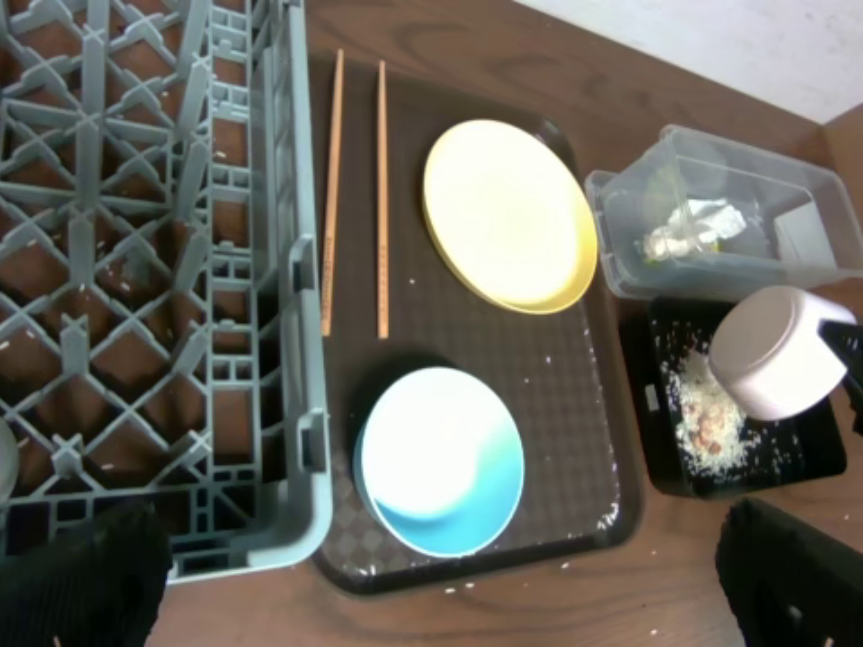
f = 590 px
The forward offset of the grey dish rack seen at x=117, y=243 from the gripper's fingertips along the approach axis is 266 mm.
The approach depth from the fingertips to the light blue bowl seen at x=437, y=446 is about 268 mm.
